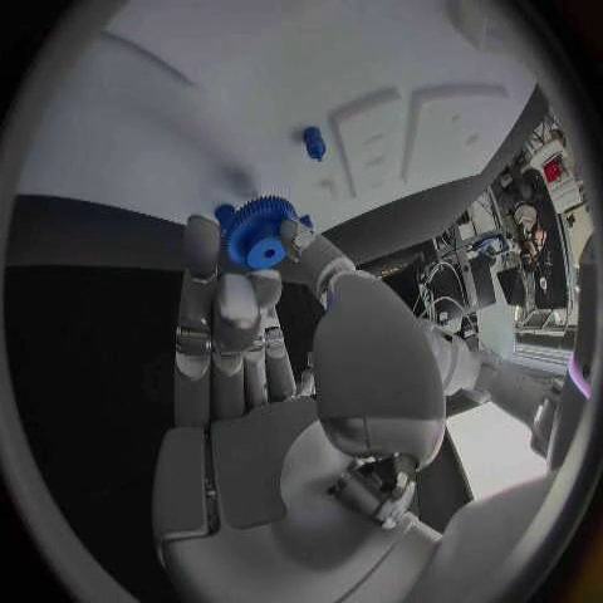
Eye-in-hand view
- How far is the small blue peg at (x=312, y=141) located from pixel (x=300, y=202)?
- 86 mm
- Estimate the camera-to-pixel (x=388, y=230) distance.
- 344 mm
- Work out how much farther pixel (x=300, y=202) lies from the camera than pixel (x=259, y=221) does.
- 65 mm
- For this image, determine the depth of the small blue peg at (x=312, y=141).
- 97 mm
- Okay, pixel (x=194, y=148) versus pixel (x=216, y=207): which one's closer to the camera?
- pixel (x=194, y=148)
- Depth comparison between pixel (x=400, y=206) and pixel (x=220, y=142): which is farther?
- pixel (x=400, y=206)
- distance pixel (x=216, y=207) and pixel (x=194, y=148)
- 66 mm
